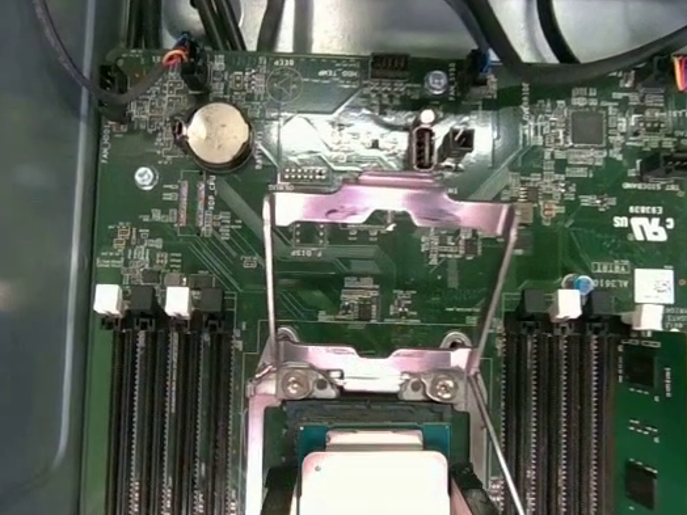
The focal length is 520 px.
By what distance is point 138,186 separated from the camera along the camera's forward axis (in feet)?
0.558

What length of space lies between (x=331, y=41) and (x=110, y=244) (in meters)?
0.105

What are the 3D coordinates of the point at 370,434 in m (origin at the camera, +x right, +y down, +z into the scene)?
(0.008, 0.052, 0.152)

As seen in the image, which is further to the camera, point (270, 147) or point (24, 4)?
point (270, 147)

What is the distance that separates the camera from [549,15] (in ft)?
0.600

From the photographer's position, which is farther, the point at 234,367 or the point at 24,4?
the point at 234,367

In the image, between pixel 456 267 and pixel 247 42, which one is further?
pixel 247 42

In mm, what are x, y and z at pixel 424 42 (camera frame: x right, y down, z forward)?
(29, -78, 191)

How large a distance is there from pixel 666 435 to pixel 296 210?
0.388ft

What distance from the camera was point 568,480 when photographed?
6.33 inches

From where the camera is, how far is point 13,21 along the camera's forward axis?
130mm

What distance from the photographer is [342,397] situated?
16.1cm

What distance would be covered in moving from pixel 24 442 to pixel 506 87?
0.593 ft

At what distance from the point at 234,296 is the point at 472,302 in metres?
0.077

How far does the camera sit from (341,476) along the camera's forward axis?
145 millimetres

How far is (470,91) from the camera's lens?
16.8 cm

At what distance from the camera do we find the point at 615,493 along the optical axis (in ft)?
0.513
